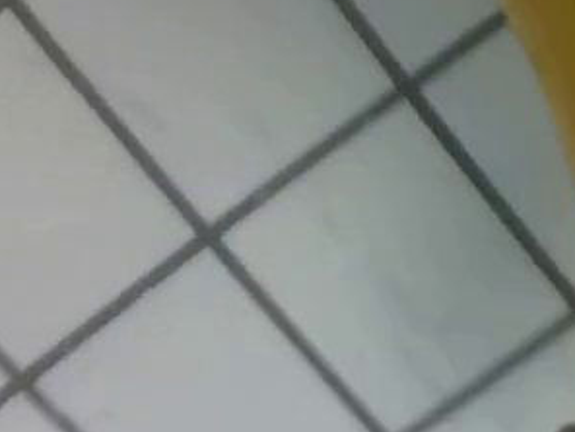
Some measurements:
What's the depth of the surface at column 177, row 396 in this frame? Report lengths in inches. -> 7.7
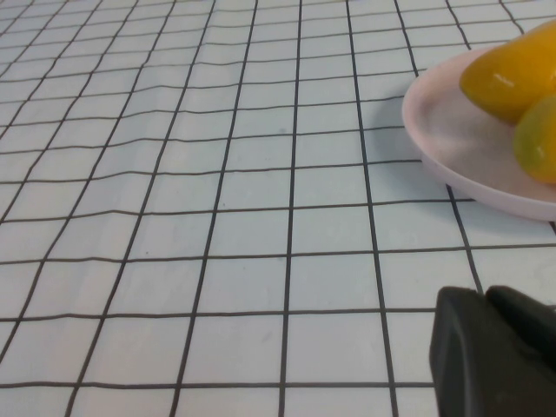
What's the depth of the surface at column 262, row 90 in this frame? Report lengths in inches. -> 17.5
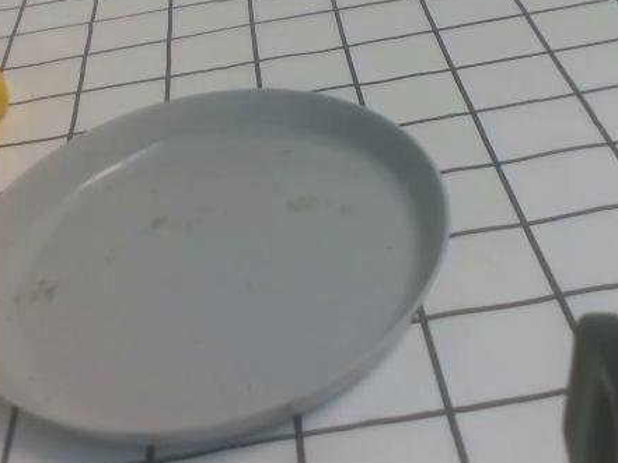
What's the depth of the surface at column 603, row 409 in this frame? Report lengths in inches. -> 4.0
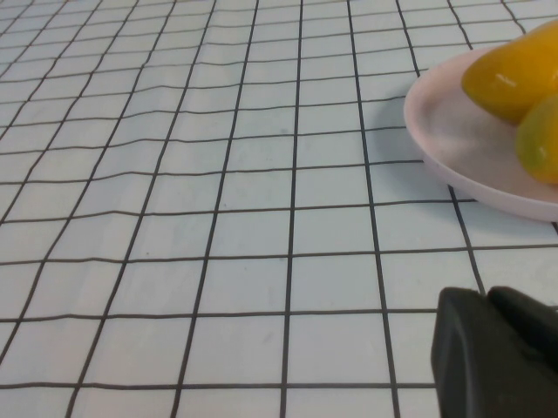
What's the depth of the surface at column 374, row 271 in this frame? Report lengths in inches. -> 11.2
